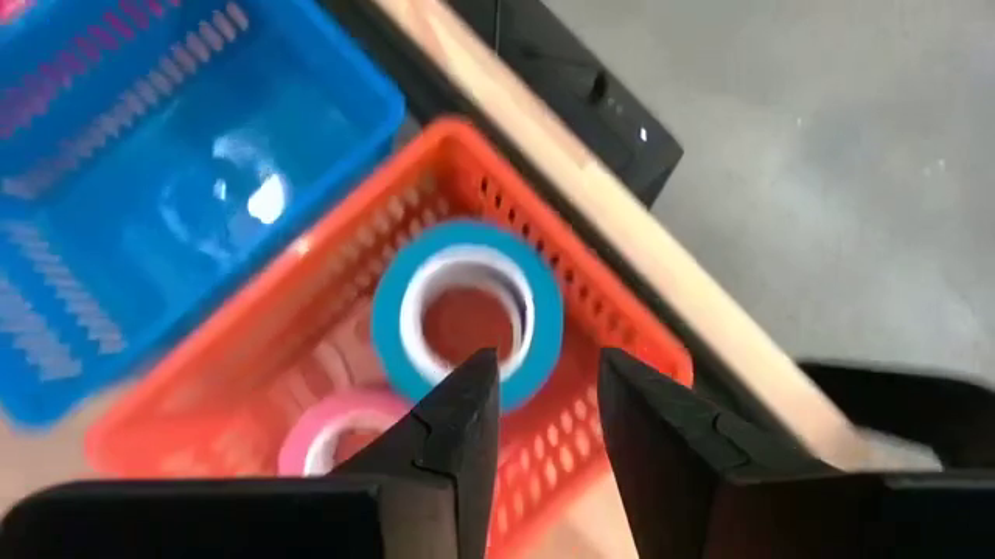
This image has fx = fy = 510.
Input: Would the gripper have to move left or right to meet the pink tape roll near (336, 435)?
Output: Left
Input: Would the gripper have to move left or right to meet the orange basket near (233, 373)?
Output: Left
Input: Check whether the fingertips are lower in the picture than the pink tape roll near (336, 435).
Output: No
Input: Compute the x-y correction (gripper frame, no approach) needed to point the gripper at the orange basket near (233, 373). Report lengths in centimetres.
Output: Left by 10.9 cm / down by 3.9 cm
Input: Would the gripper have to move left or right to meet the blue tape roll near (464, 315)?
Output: Left
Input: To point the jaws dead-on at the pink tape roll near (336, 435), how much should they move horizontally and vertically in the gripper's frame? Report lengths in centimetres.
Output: Left by 7.2 cm / down by 6.0 cm
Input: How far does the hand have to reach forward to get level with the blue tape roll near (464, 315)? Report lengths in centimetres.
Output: Approximately 8.8 cm
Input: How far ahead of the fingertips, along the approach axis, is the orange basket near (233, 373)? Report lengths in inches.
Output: Approximately 2.4 in
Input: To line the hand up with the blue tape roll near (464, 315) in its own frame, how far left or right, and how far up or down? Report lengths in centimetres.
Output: Left by 2.8 cm / down by 2.8 cm
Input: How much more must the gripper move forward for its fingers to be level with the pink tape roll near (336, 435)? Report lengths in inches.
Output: Approximately 2.1 in
